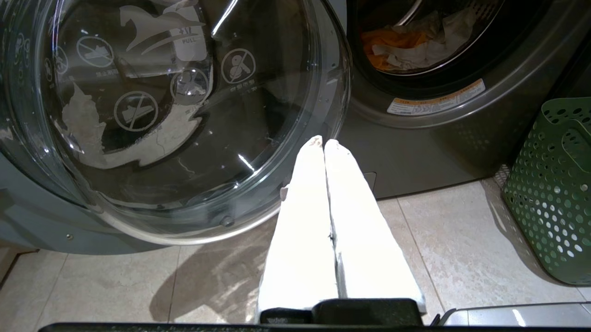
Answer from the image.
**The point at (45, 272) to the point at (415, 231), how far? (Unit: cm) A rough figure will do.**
It comes to 106 centimeters.

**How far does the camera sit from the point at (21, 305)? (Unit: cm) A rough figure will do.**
Maybe 80 centimeters.

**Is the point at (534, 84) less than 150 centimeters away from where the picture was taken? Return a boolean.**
true

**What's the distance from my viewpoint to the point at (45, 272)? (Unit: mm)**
Close to 858 millimeters.

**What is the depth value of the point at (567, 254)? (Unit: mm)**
It's 670 millimeters away.

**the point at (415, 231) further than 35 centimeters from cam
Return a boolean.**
true

